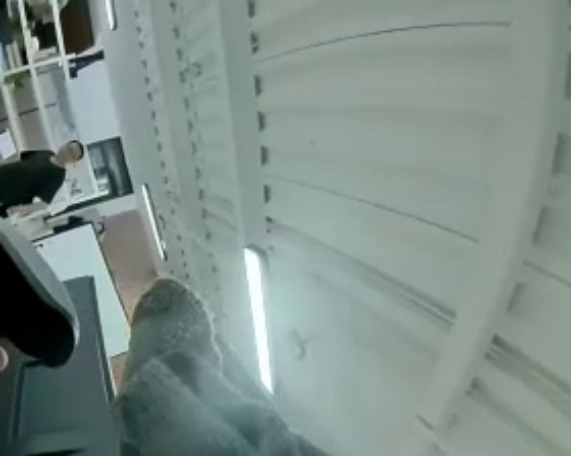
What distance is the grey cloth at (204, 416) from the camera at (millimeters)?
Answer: 83 mm
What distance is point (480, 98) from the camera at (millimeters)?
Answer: 976 mm
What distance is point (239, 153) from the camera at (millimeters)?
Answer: 2168 mm
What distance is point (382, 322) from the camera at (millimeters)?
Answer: 1540 mm
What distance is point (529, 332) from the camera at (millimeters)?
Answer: 911 mm
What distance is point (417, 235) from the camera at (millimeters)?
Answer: 1297 mm
